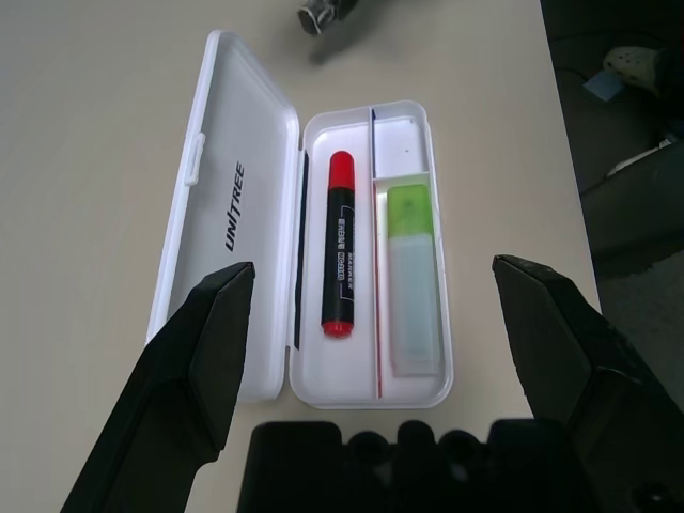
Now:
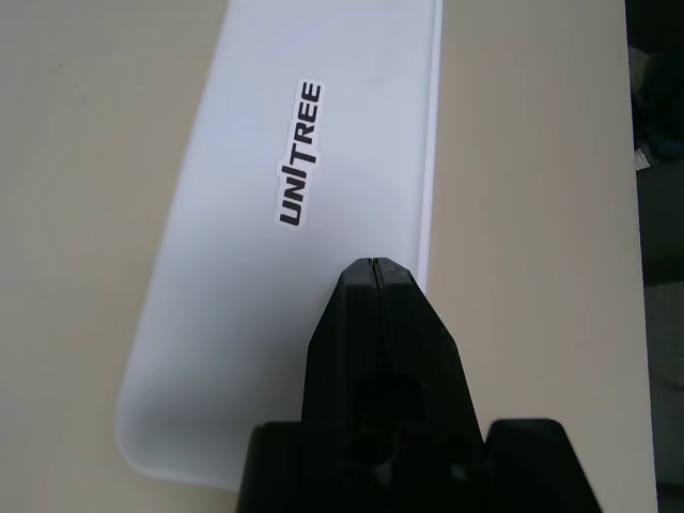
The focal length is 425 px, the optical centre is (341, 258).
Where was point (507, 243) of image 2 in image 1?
[491, 247]
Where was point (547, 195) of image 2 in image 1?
[513, 212]
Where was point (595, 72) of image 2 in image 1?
[534, 126]
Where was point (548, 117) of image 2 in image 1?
[506, 162]
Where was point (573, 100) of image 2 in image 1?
[521, 148]
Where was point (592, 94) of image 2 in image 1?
[534, 141]
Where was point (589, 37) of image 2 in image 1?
[526, 104]
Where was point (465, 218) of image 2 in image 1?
[462, 237]
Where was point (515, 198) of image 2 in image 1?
[492, 218]
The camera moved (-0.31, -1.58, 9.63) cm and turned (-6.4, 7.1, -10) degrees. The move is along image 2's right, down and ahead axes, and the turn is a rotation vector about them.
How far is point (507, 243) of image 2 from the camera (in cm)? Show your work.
Same point in image 1: (491, 247)
Lens distortion: small
Corrected for the turn = (491, 247) rotated by (6.4, -7.1, 10) degrees = (439, 222)
Disparity in x = 439 - 507 = -68 px
Pixels from centre = 439 - 341 = 98 px
Depth = (focal length * move right - pixels from centre * move ahead) / disparity = (425 * (-0.31) - 98 * 9.63) / (-68) = (-131.75 - 943.74) / (-68) = -1075.49 / (-68) = 15.8 cm
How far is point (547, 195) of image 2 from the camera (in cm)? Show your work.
Same point in image 1: (513, 212)
Lens distortion: small
Corrected for the turn = (513, 212) rotated by (6.4, -7.1, 10) degrees = (466, 192)
Disparity in x = 466 - 547 = -81 px
Pixels from centre = 466 - 341 = 125 px
Depth = (focal length * move right - pixels from centre * move ahead) / disparity = (425 * (-0.31) - 125 * 9.63) / (-81) = (-131.75 - 1203.75) / (-81) = -1335.5 / (-81) = 16.5 cm
